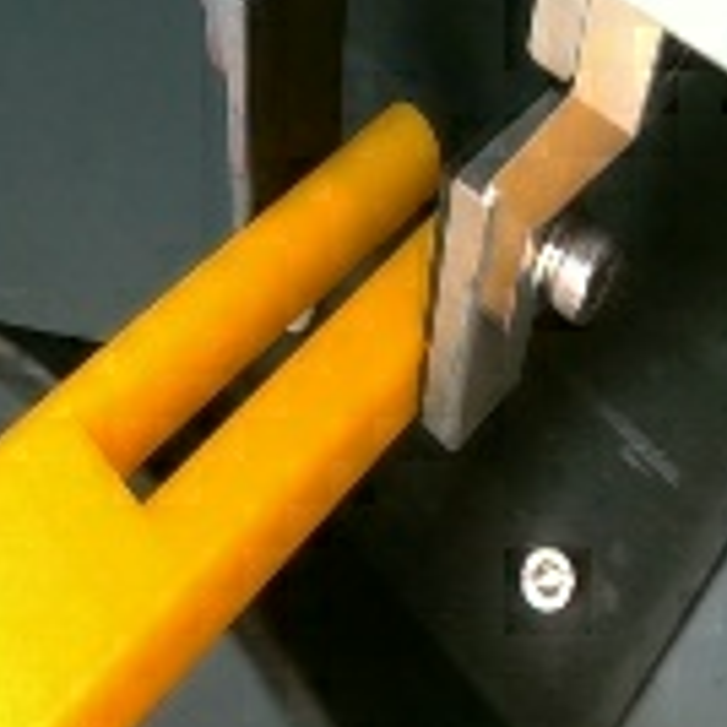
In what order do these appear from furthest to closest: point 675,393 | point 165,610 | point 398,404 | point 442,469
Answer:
point 442,469 > point 675,393 > point 398,404 > point 165,610

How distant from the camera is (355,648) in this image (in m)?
0.157

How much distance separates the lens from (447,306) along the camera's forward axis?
12.9 centimetres

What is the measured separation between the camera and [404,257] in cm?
15.2

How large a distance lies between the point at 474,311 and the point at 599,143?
0.025 m

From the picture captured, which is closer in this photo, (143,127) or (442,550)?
(442,550)

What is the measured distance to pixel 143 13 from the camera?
24.7 cm

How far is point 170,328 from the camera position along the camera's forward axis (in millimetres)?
140

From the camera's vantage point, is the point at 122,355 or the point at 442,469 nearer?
the point at 122,355

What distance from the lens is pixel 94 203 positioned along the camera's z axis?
25.2 cm

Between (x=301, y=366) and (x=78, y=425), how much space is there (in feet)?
0.118

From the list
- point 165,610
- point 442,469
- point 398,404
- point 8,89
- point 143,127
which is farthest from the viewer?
point 8,89

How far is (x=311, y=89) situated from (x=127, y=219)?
10.5 cm

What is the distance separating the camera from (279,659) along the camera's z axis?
141 millimetres

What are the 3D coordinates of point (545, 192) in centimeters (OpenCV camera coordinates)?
(2.5, -1.8, 12.1)

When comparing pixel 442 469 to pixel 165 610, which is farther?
pixel 442 469

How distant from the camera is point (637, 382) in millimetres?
167

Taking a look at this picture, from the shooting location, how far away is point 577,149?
0.123 meters

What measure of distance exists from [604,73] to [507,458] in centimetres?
7.4

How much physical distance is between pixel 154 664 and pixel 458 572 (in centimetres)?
8.1

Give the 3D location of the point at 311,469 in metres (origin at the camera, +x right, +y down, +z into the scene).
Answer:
(-0.008, 0.012, 0.132)

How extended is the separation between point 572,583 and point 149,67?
0.161 metres

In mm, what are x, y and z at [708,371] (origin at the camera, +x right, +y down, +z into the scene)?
(64, 1, 161)
